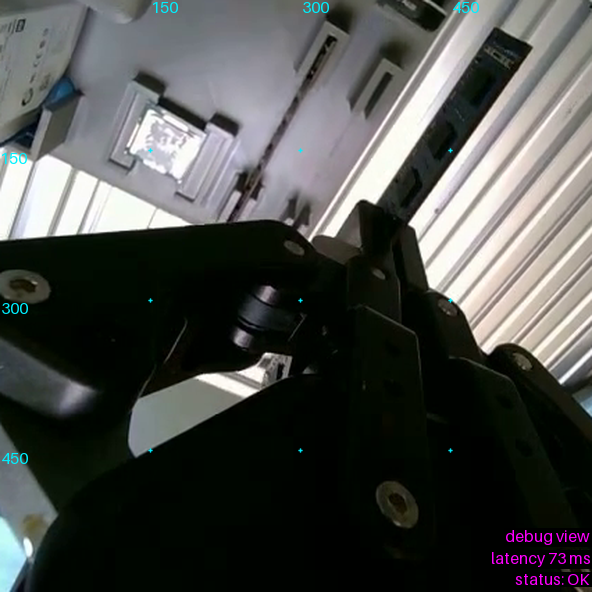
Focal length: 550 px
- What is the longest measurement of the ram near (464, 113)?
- 0.054 m
